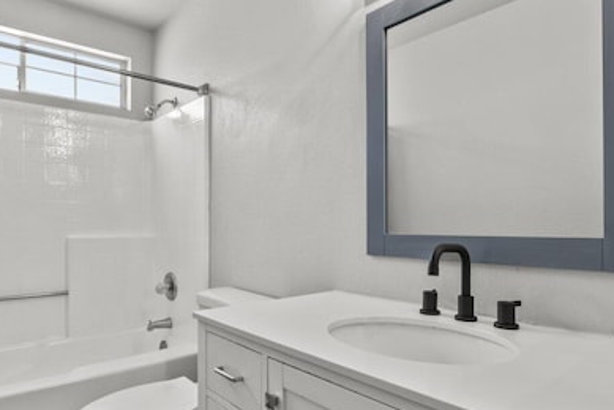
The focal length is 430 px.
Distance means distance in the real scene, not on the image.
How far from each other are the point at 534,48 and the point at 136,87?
2.66 m

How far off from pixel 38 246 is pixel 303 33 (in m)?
1.98

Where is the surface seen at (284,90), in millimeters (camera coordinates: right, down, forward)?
(-97, -479, 1848)

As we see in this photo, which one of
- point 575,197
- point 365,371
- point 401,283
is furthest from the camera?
point 401,283

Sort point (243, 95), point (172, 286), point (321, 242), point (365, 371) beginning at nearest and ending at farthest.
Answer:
point (365, 371)
point (321, 242)
point (243, 95)
point (172, 286)

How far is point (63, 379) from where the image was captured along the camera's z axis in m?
1.74

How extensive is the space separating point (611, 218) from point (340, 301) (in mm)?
743

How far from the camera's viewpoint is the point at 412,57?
1.37 metres

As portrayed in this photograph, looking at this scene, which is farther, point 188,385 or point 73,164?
point 73,164

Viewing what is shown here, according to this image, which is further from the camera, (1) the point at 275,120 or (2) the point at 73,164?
(2) the point at 73,164

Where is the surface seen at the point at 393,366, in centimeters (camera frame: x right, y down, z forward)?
(15, 28, 75)

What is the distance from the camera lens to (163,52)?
2927 mm

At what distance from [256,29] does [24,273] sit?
1.91m

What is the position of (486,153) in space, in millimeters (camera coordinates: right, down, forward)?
(484, -137, 1197)

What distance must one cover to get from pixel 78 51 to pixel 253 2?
1431 mm

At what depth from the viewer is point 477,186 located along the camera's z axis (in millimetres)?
1216

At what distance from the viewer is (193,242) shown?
7.94 feet

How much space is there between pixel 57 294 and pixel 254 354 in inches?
82.6

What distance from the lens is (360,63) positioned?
1.53m

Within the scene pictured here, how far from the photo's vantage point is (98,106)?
113 inches

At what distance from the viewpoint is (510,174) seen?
3.76 feet

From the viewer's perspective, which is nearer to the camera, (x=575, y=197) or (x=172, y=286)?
(x=575, y=197)

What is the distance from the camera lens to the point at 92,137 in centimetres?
276
